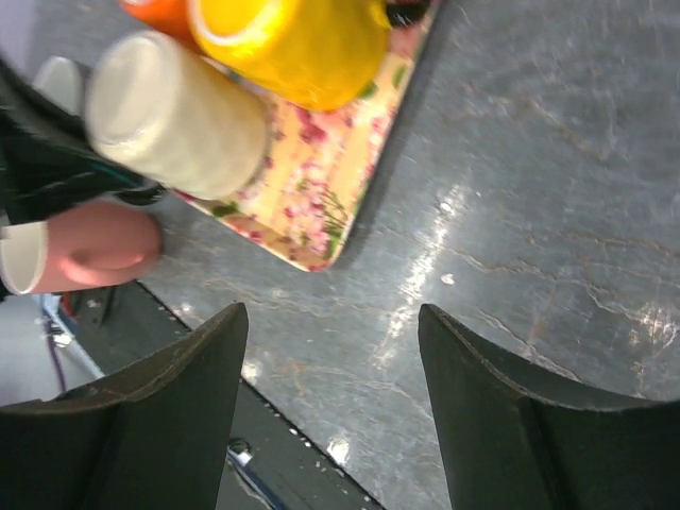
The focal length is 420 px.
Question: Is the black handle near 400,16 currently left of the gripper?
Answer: no

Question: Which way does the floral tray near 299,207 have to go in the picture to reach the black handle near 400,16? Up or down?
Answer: up

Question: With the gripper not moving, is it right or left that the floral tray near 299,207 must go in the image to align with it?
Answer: right

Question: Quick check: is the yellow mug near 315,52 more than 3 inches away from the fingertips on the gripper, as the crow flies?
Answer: yes

